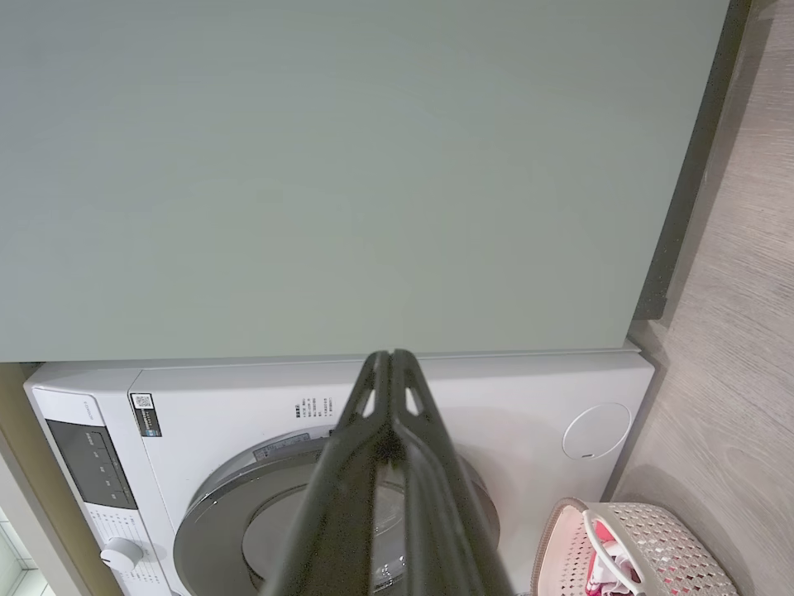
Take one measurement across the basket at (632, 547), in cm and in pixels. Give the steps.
Real span ≈ 23.9 cm
Endpoints: (539, 547), (704, 547)
Apparent span = 704 - 539 = 165 px
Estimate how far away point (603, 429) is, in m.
0.632
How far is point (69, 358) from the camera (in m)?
0.470
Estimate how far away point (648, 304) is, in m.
0.566
